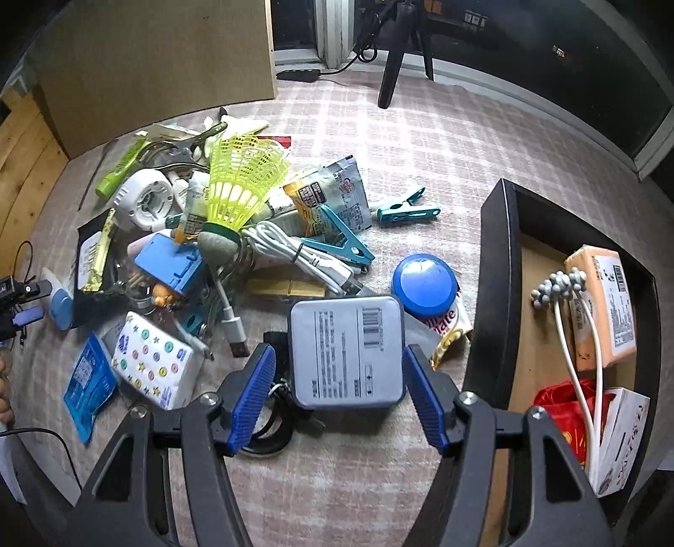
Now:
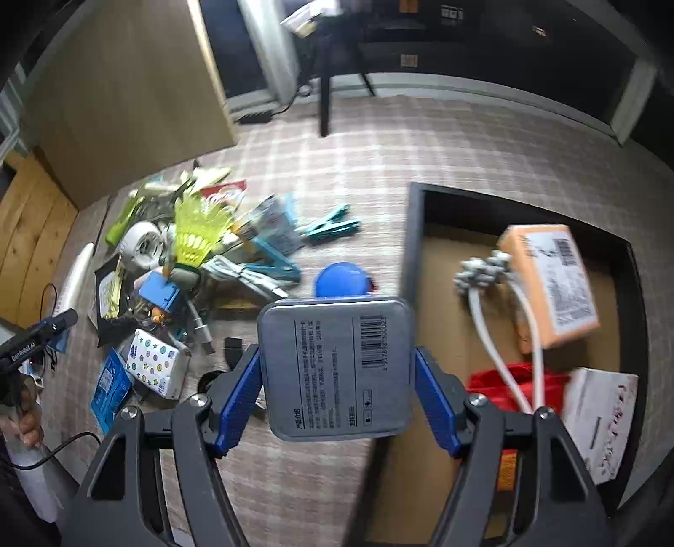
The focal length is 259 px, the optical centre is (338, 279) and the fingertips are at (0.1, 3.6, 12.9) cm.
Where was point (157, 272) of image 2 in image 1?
[164, 235]
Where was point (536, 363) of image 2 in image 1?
[599, 381]
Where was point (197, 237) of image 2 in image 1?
[245, 190]
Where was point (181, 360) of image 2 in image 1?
[194, 362]
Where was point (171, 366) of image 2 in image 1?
[181, 371]
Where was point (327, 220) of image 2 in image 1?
[403, 200]
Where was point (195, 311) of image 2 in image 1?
[224, 295]
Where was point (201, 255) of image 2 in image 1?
[244, 217]
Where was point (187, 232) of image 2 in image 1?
[231, 182]
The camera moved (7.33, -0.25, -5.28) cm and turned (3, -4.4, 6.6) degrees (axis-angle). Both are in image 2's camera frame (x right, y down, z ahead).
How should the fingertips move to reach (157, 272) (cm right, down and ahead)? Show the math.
In image 1: (164, 235)
Lens distortion: too large to triangulate
Depth by eye ≈ 24.9 cm
Right of the camera ≈ -21.4 cm
Down from the camera ≈ -0.9 cm
From the fingertips = (right, down, depth) − fingertips = (-21.4, -0.9, 24.9) − (0.1, 3.6, 12.9) = (-21.5, -4.5, 12.0) cm
Between the fingers? no
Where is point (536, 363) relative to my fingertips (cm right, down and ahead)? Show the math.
In image 1: (599, 381)
Lens distortion: too large to triangulate
Depth by eye ≈ 14.1 cm
Right of the camera ≈ 14.5 cm
Down from the camera ≈ 6.2 cm
From the fingertips = (right, down, depth) − fingertips = (14.5, 6.2, 14.1) − (0.1, 3.6, 12.9) = (14.4, 2.6, 1.2) cm
Between the fingers? no
